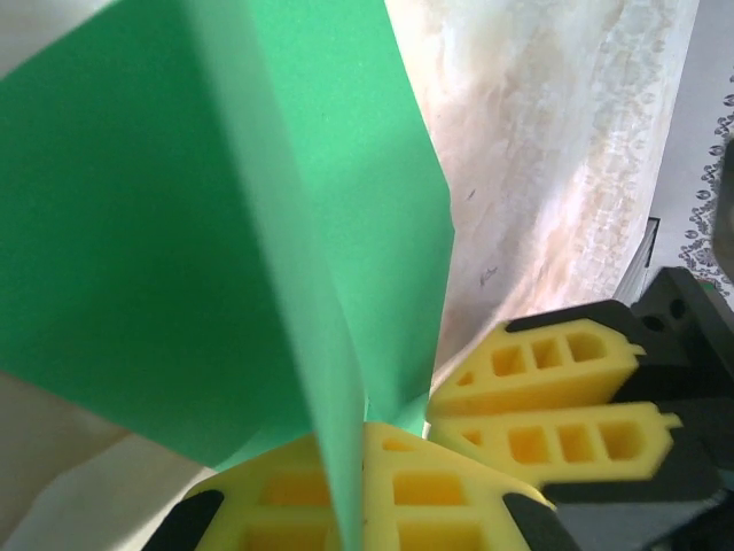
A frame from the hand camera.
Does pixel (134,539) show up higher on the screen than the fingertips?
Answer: No.
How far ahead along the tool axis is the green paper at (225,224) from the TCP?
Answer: 5 millimetres.
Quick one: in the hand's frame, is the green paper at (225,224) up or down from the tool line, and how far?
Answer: 46 millimetres up.
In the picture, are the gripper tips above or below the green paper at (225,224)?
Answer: Below.
